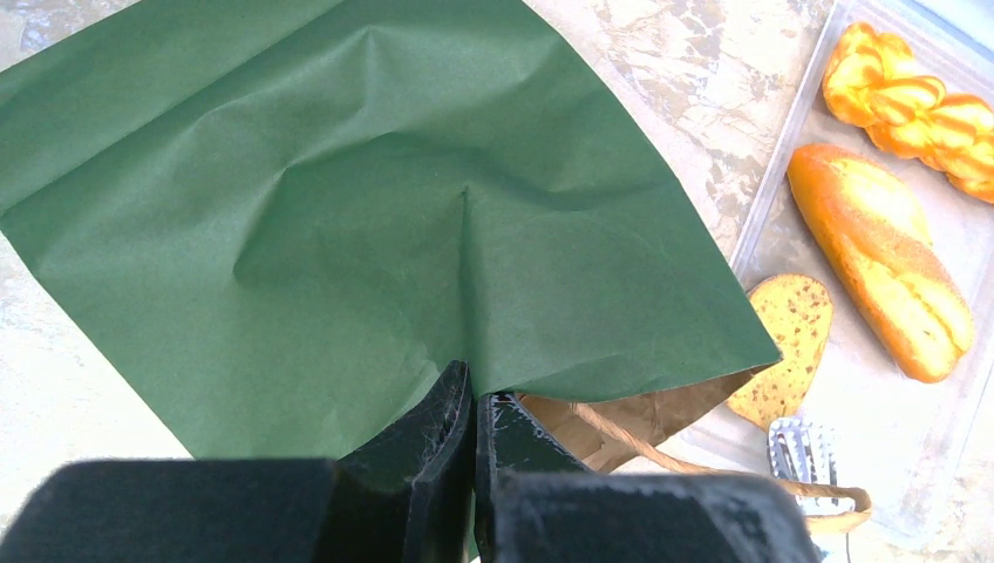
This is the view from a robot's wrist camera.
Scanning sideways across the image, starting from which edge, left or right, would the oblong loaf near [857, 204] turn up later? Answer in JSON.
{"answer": "left"}
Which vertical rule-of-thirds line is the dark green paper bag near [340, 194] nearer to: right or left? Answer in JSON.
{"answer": "left"}
